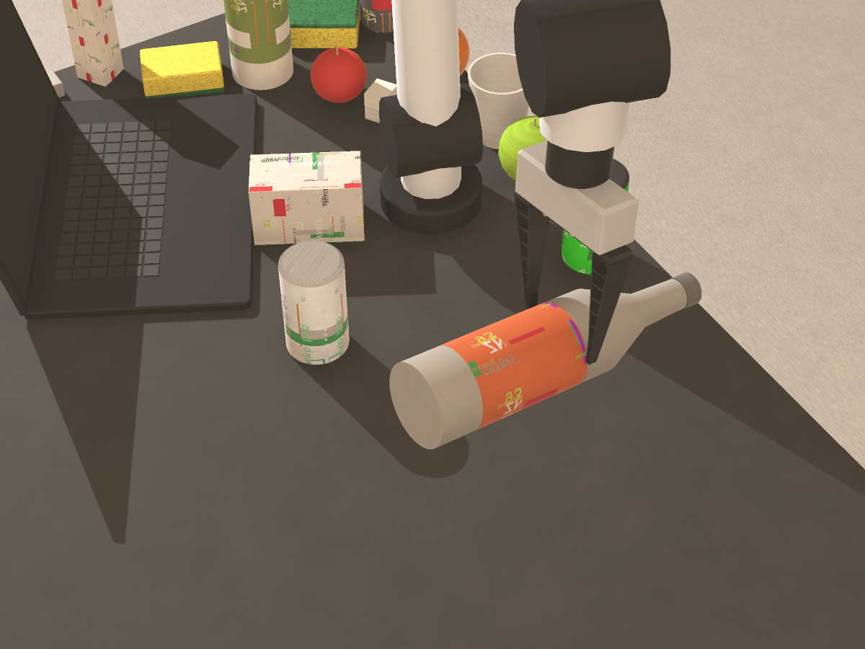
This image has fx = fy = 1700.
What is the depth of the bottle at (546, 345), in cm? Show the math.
Physical size ≈ 7.4 cm
Endpoints: (531, 308), (565, 389)
Size in pixels = √((565 - 531)² + (389 - 308)²) = 88 px
Depth = focal length · physical size / size in pixels = 1700 · 7.4 / 88 = 143.0 cm
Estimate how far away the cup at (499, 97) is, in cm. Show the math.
Physical size ≈ 9.1 cm
Endpoints: (489, 54), (506, 127)
Size in pixels = √((506 - 489)² + (127 - 54)²) = 75 px
Depth = focal length · physical size / size in pixels = 1700 · 9.1 / 75 = 206.3 cm
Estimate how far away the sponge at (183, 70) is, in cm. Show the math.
Physical size ≈ 9.5 cm
Endpoints: (142, 75), (221, 66)
Size in pixels = √((221 - 142)² + (75 - 66)²) = 80 px
Depth = focal length · physical size / size in pixels = 1700 · 9.5 / 80 = 201.9 cm
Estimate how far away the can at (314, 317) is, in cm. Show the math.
Physical size ≈ 13.2 cm
Endpoints: (309, 240), (318, 364)
Size in pixels = √((318 - 309)² + (364 - 240)²) = 124 px
Depth = focal length · physical size / size in pixels = 1700 · 13.2 / 124 = 181.0 cm
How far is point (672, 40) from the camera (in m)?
3.383
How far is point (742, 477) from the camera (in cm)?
165.3
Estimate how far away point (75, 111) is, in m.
2.033
